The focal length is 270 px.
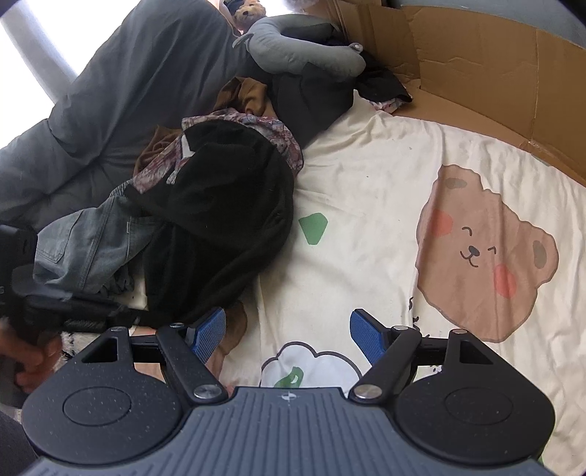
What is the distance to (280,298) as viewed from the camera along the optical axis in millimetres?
340

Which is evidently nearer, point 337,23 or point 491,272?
point 491,272

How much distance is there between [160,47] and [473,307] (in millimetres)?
740

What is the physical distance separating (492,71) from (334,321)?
510 millimetres

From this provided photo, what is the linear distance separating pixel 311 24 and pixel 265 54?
8.23 inches

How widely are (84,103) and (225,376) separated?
0.661 m

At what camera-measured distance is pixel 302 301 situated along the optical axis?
1.070ft

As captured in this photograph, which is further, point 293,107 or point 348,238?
point 293,107

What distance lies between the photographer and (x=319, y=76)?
0.440 meters

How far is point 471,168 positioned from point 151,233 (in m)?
0.568

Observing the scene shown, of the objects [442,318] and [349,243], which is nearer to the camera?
[442,318]

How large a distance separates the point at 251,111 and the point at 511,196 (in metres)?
0.473

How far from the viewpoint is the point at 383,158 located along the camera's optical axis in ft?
1.321

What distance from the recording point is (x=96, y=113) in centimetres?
46.2

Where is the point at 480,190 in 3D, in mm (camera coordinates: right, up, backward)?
(259, 83, -305)

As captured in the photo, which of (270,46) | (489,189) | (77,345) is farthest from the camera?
(270,46)

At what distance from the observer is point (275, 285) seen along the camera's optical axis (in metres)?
0.354

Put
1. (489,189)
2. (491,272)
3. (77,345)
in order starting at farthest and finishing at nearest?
(77,345), (489,189), (491,272)

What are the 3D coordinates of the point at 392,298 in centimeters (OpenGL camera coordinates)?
(11.1, -5.1, -28.3)

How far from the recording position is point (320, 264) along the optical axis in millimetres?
345

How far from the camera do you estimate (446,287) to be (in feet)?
0.867

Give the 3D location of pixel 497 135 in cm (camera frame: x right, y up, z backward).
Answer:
(38.3, 21.5, -37.0)

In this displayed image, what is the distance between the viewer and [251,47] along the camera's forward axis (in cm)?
47.0
